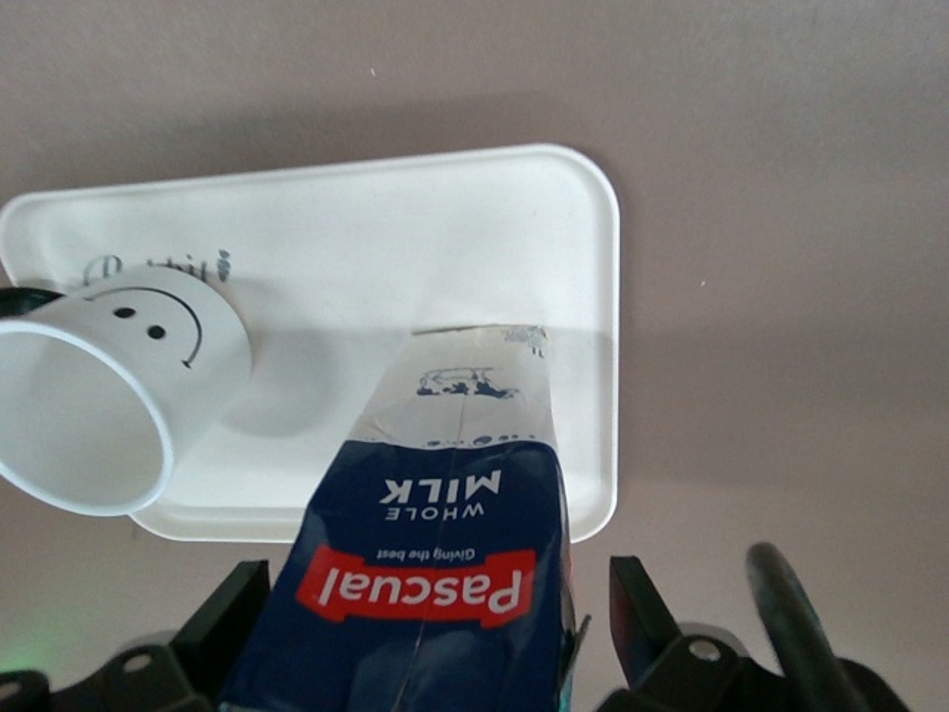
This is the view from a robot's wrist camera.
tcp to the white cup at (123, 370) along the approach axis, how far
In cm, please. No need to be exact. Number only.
6
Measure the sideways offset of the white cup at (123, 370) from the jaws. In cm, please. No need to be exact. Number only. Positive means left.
+12
